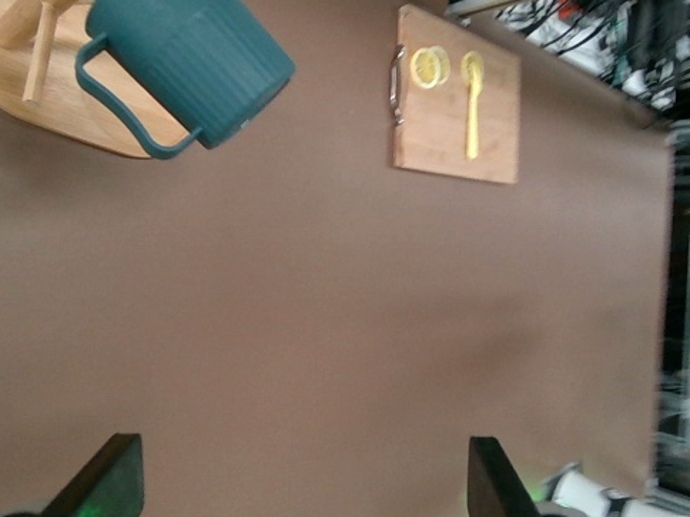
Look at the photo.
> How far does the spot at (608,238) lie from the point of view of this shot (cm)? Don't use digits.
One hundred forty-one centimetres
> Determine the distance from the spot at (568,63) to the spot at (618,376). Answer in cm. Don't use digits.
Eighty-six centimetres
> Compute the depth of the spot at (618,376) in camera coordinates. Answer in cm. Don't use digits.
One hundred fifty-two centimetres
